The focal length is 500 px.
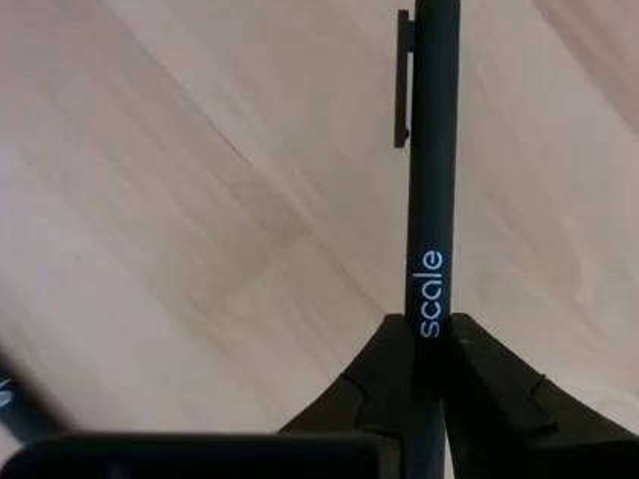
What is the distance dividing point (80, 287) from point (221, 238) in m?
0.044

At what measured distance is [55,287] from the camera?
0.503 ft

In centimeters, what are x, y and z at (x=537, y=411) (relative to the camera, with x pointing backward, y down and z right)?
(-5.9, 2.2, 2.8)

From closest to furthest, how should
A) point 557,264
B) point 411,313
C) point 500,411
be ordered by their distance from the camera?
point 500,411, point 411,313, point 557,264

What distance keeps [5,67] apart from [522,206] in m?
0.154

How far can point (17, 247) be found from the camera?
0.503ft

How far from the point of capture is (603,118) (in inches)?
5.61

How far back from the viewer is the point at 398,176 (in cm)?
14.7

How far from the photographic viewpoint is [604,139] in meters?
0.143

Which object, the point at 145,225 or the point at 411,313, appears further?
the point at 145,225

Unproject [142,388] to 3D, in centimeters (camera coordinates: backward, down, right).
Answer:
(-15.4, 4.5, -5.2)

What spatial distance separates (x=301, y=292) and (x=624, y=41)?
4.91 inches

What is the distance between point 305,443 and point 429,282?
0.064 metres

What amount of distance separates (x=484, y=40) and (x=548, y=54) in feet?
0.066

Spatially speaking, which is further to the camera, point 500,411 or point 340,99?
point 340,99

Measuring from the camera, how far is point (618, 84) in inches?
5.58

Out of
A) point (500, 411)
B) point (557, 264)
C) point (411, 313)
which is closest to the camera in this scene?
point (500, 411)

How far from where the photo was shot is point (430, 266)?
3.77 inches

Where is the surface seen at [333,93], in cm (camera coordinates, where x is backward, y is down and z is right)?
(-14.6, -4.3, 0.4)

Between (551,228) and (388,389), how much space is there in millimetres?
101

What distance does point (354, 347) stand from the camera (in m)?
0.150

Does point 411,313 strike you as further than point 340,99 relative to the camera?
No

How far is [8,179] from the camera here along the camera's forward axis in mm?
152
